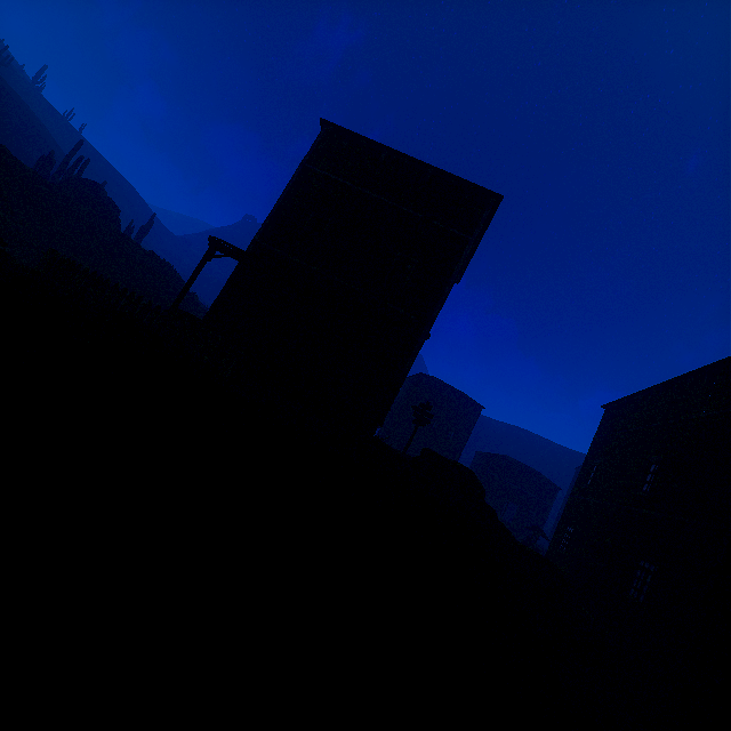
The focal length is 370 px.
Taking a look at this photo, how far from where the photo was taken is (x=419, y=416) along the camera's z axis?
816 inches

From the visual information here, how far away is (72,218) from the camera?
25.2 meters

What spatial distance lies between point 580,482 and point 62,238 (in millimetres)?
35730

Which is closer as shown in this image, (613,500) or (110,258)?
(613,500)

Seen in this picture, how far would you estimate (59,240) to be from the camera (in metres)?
23.2

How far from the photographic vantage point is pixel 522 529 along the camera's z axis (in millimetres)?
41125

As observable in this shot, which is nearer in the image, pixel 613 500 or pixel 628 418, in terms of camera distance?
pixel 613 500

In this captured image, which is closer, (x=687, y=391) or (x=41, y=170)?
(x=687, y=391)

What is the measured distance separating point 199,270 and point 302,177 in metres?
6.20

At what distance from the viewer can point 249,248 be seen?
590 inches

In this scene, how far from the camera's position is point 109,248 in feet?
87.6

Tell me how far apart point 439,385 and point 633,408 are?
22.7 m

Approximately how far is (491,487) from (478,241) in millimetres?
32687

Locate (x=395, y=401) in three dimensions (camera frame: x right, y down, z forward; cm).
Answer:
(395, 469, 4769)

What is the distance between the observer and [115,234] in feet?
94.3

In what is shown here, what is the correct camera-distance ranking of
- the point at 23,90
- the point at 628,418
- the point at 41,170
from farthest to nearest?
1. the point at 23,90
2. the point at 41,170
3. the point at 628,418

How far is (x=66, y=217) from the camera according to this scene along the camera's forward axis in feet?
81.3

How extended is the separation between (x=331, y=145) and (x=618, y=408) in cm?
2104

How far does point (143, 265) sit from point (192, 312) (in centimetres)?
533

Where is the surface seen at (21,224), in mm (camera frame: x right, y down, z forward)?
(-19815, -8117, 21031)

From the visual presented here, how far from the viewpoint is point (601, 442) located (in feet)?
70.8

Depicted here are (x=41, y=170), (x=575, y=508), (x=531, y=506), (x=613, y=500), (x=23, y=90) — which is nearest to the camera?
(x=613, y=500)

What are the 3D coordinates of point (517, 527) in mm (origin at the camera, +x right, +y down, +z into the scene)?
(17183, 18213, 41188)
